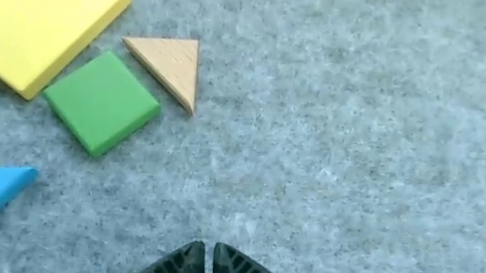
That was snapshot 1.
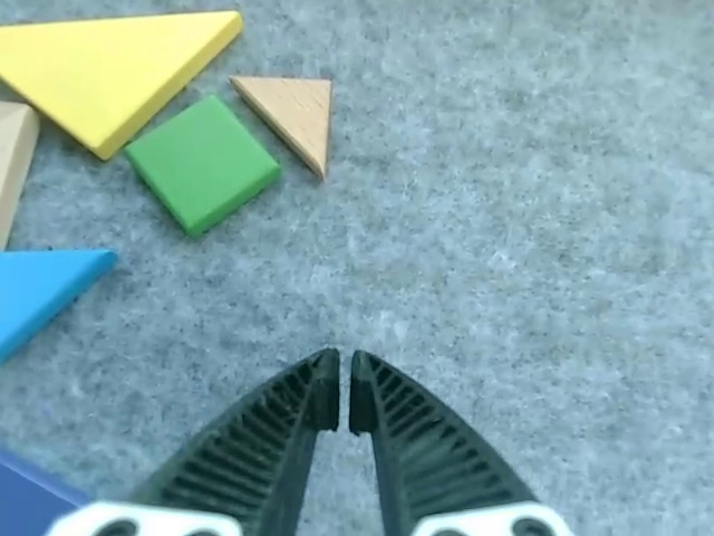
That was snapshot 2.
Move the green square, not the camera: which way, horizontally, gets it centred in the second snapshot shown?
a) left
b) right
b)
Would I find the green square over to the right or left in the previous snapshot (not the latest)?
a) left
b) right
a)
